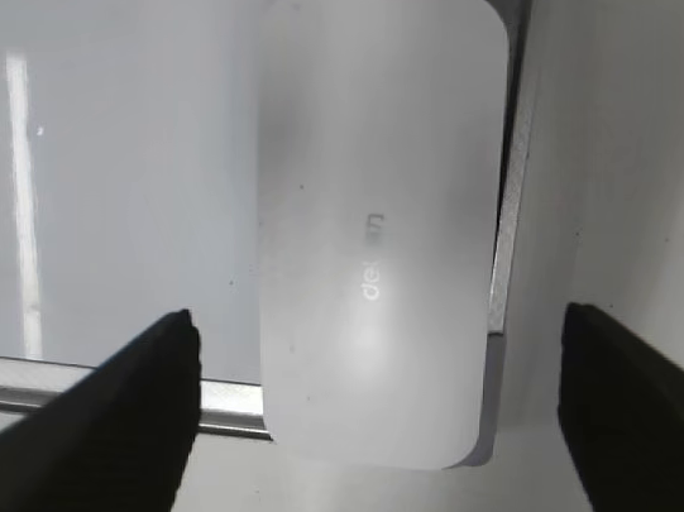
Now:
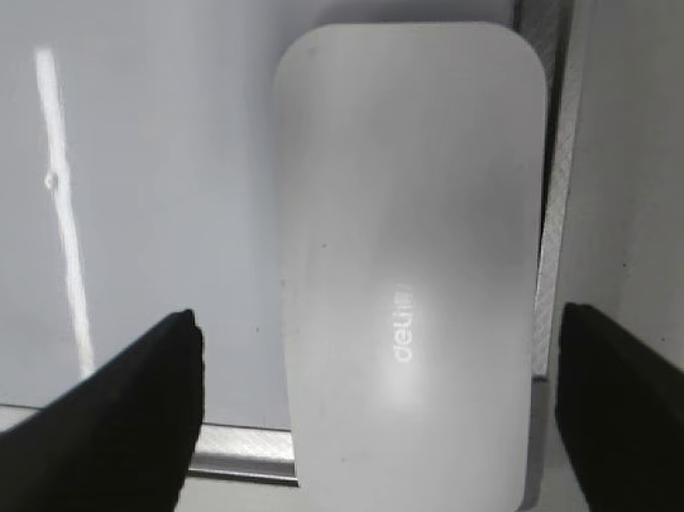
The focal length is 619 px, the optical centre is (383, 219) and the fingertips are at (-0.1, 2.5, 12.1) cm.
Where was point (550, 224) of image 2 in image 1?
[510, 186]
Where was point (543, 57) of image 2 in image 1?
[507, 28]
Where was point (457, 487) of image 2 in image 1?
[415, 430]
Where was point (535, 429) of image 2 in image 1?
[490, 382]
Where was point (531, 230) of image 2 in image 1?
[492, 192]
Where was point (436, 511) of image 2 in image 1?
[396, 454]
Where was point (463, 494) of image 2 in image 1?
[421, 438]
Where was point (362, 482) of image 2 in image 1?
[328, 422]
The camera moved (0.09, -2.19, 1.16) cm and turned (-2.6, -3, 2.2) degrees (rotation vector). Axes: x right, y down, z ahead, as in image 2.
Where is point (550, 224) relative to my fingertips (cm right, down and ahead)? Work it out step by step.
In image 1: (510, 186)
Lens distortion: small
With the camera's turn undone = (510, 186) rotated by (2.6, 3, -2.2) degrees = (543, 152)
Disparity in y = 152 - 224 = -72 px
Pixels from centre = 152 - 219 = -67 px
Depth = (focal length * move down - pixels from centre * move ahead) / disparity = (619 * (-2.19) - (-67) * 1.16) / (-72) = (-1355.61 - (-77.72)) / (-72) = -1277.89 / (-72) = 17.7 cm
Right of the camera = (x - centre x) * depth / focal length = (550 - 383) * 17.7 / 619 = 4.8 cm
Down from the camera = (y - centre y) * depth / focal length = (224 - 219) * 17.7 / 619 = 0.1 cm
From the fingertips = (right, down, depth) - fingertips = (4.8, 0.1, 17.7) - (-0.1, 2.5, 12.1) = (4.9, -2.4, 5.6) cm
Between the fingers? no
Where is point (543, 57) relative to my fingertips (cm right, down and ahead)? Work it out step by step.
In image 1: (507, 28)
Lens distortion: small
With the camera's turn undone = (507, 28) rotated by (2.6, 3, -2.2) degrees = (535, -11)
Disparity in y = -11 - 57 = -68 px
Pixels from centre = -11 - 219 = -230 px
Depth = (focal length * move down - pixels from centre * move ahead) / disparity = (619 * (-2.19) - (-230) * 1.16) / (-68) = (-1355.61 - (-266.8)) / (-68) = -1088.81 / (-68) = 16.0 cm
Right of the camera = (x - centre x) * depth / focal length = (543 - 383) * 16.0 / 619 = 4.1 cm
Down from the camera = (y - centre y) * depth / focal length = (57 - 219) * 16.0 / 619 = -4.2 cm
From the fingertips = (right, down, depth) - fingertips = (4.1, -4.2, 16.0) - (-0.1, 2.5, 12.1) = (4.2, -6.7, 3.9) cm
Between the fingers? no
